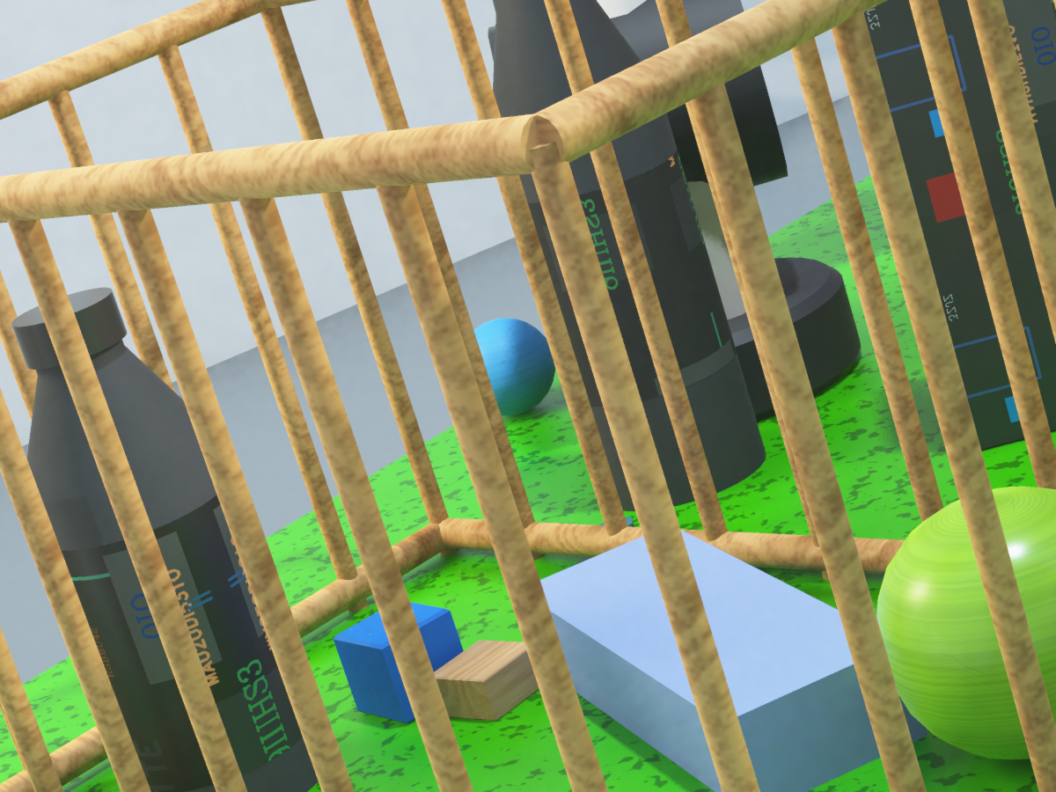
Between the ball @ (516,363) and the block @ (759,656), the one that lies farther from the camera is the ball.
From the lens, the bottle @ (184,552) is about 29.7 inches away.
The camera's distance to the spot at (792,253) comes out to 47.5 inches.
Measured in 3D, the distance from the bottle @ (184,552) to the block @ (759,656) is 6.6 inches.
